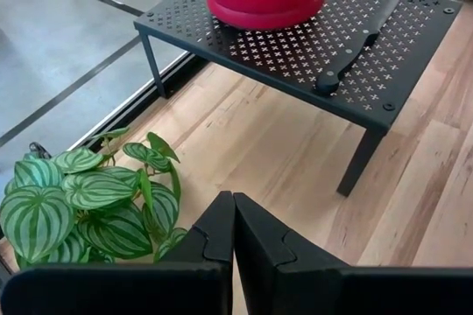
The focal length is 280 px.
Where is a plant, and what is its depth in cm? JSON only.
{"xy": [74, 220], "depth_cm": 22.1}
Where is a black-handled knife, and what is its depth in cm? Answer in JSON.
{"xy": [328, 80], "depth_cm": 25.3}
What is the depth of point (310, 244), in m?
0.065
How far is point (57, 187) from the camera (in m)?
0.233
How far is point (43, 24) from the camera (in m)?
2.371
